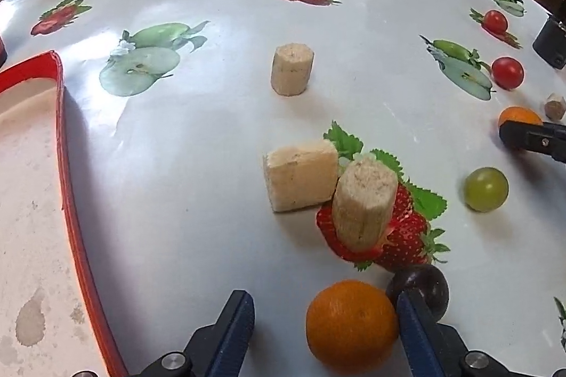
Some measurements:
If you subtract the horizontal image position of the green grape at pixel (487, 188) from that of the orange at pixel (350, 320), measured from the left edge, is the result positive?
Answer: no
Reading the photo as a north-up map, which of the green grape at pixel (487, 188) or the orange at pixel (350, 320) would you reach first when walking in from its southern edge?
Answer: the orange
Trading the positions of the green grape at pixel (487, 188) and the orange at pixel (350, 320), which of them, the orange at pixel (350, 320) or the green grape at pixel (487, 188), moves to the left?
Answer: the green grape
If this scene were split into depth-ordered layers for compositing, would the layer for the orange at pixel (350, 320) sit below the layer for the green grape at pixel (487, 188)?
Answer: no
